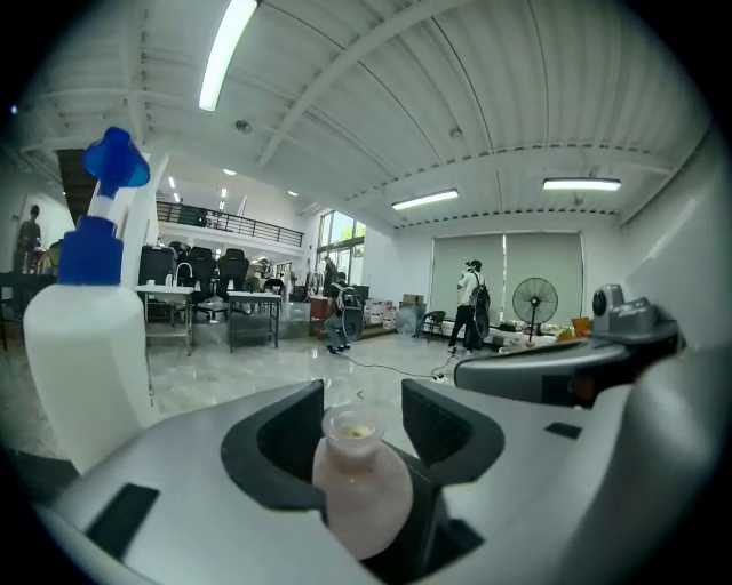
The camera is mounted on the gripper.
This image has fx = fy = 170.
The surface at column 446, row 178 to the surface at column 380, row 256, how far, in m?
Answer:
Around 3.846 meters.
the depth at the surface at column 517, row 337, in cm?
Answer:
Depth: 329.6 centimeters.
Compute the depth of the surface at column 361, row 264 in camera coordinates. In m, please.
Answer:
Its depth is about 6.999 meters.
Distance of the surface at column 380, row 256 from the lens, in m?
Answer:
Estimated at 6.490 meters.
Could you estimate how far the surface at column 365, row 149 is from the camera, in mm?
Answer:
Close to 2423 millimeters.
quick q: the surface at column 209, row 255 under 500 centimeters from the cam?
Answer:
yes
